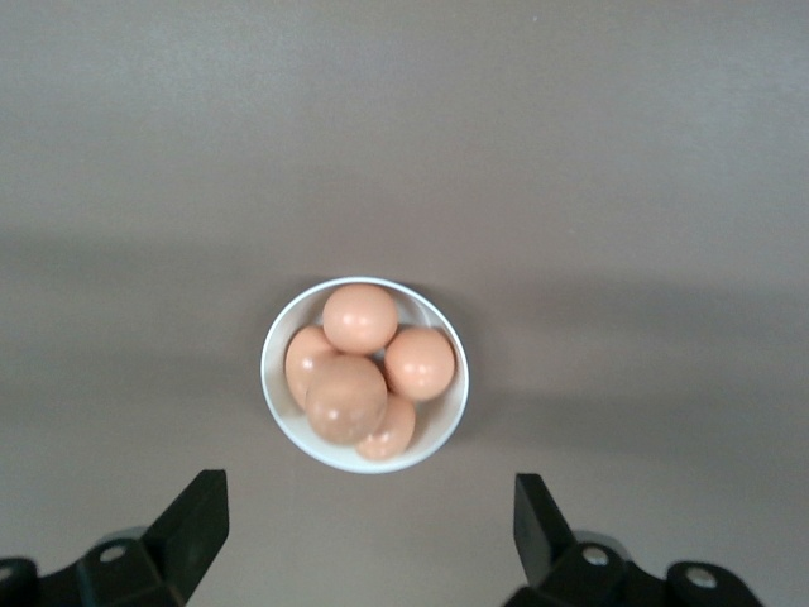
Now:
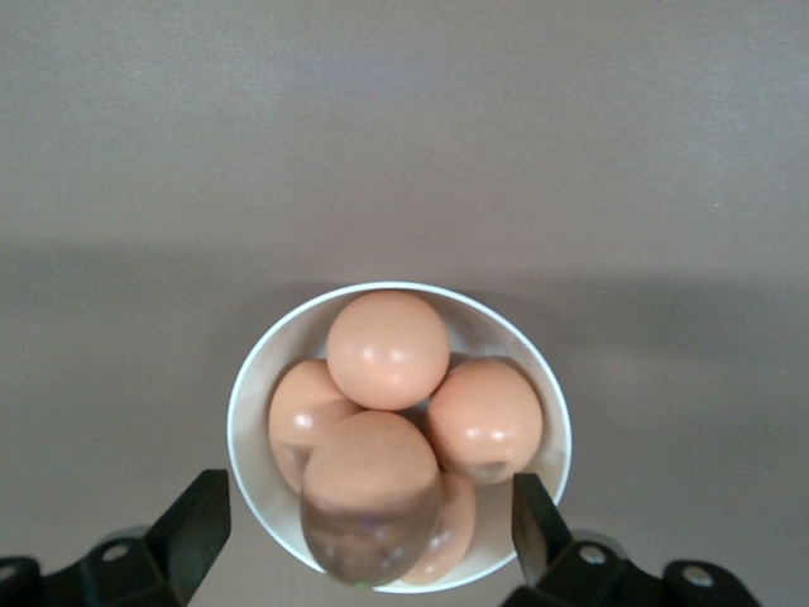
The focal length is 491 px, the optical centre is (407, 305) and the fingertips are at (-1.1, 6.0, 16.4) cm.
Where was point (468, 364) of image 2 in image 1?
[410, 330]
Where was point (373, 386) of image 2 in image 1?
[349, 340]
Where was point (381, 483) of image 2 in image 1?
[350, 388]
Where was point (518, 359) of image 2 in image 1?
[444, 328]
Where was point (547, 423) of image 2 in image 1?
[458, 366]
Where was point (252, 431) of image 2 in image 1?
[275, 369]
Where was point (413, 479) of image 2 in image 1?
[370, 387]
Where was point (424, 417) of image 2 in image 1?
[382, 362]
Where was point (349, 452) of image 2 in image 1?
[333, 373]
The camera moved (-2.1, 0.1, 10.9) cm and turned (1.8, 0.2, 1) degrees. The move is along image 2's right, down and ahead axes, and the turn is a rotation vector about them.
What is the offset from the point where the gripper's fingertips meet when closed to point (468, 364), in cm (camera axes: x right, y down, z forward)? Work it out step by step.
In image 1: (410, 330)
Lens distortion: small
Corrected for the turn = (410, 330) rotated by (-1.8, -0.2, -1) degrees = (409, 345)
Parallax in x = 409 - 468 = -59 px
Pixels from centre = 409 - 407 = 2 px
Depth = (focal length × move right - pixels from centre × move ahead) / parallax = (491 × (-2.1) - 2 × 10.9) / (-59) = (-1031.1 - 21.8) / (-59) = -1052.9 / (-59) = 17.8 cm
Right of the camera = (x - centre x) × depth / focal length = (468 - 407) × 17.8 / 491 = 2.2 cm
Down from the camera = (y - centre y) × depth / focal length = (364 - 305) × 17.8 / 491 = 2.1 cm
From the fingertips = (right, down, depth) - fingertips = (2.2, 2.1, 17.8) - (-1.1, 6.0, 16.4) = (3.3, -3.9, 1.4) cm
Between the fingers? no
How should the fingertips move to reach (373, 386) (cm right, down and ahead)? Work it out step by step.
In image 1: (349, 340)
Lens distortion: small, but the point shifts too little to triangulate reliably
Depth ≈ 16.0 cm
Right of the camera = (x - centre x) × depth / focal length = (373 - 407) × 16.0 / 491 = -1.1 cm
Down from the camera = (y - centre y) × depth / focal length = (386 - 305) × 16.0 / 491 = 2.6 cm
From the fingertips = (right, down, depth) - fingertips = (-1.1, 2.6, 16.0) - (-1.1, 6.0, 16.4) = (0.0, -3.4, -0.4) cm
Between the fingers? no
